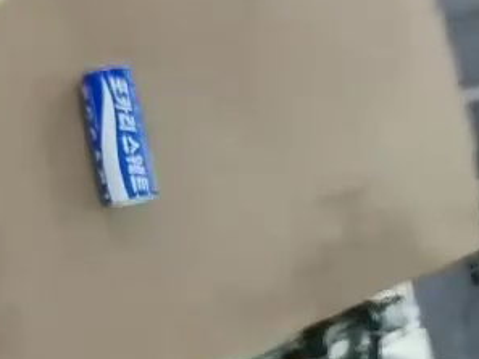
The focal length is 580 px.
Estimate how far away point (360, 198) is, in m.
0.773
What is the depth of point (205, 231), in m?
0.638
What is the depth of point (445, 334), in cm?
253.1
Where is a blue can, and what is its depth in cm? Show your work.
Position in the image: (113, 115)
Edges: (102, 67), (132, 202)
Apparent size = √((132 - 102)² + (202 - 67)²) = 138 px
Real size ≈ 13.4 cm
Depth = focal length × real size / apparent size = 580 × 13.4 / 138 = 56.3 cm
